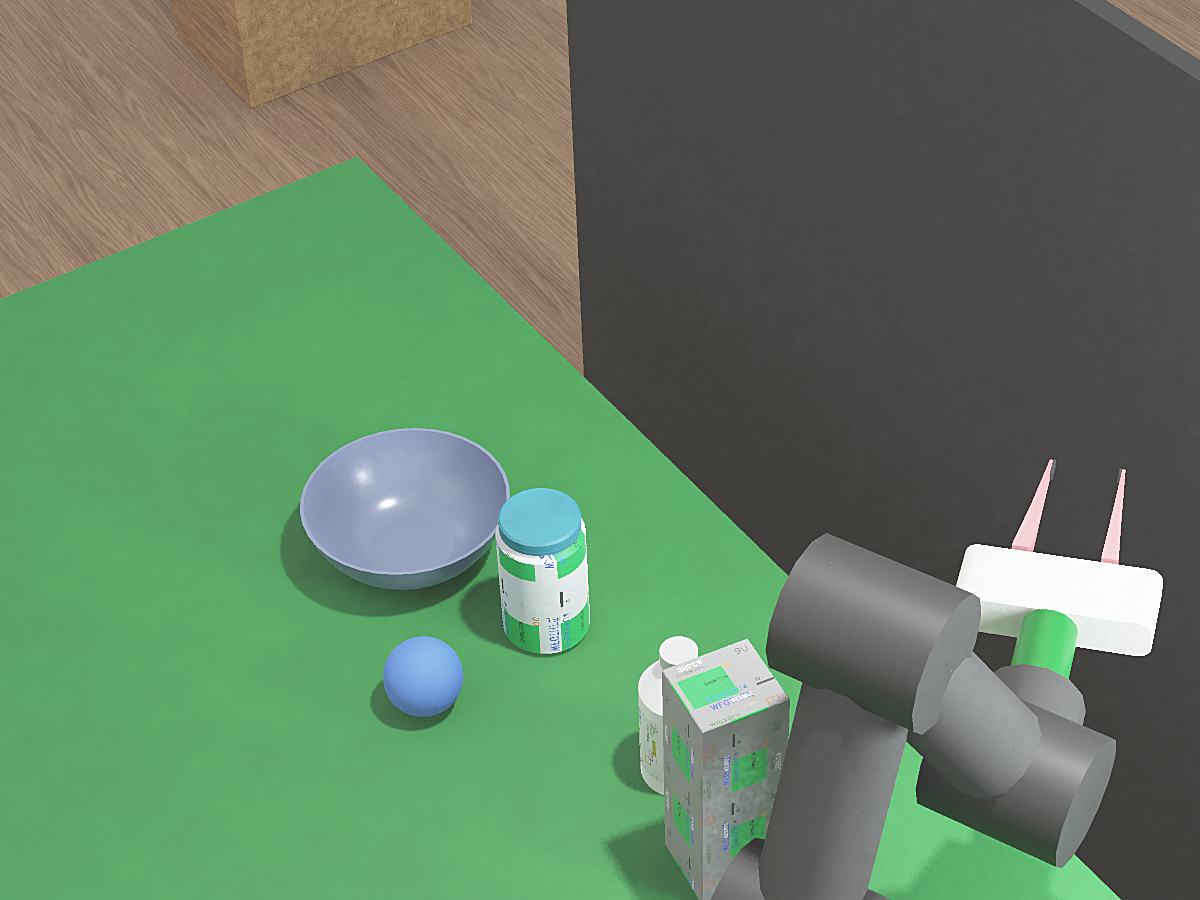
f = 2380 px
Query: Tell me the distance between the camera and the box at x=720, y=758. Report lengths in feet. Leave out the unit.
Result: 5.7
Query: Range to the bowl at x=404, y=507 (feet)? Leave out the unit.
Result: 7.1
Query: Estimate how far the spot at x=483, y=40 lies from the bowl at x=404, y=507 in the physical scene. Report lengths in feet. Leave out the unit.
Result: 7.5
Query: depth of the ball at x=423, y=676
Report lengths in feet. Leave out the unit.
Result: 6.4
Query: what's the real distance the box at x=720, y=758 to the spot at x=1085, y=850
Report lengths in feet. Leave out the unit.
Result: 2.7
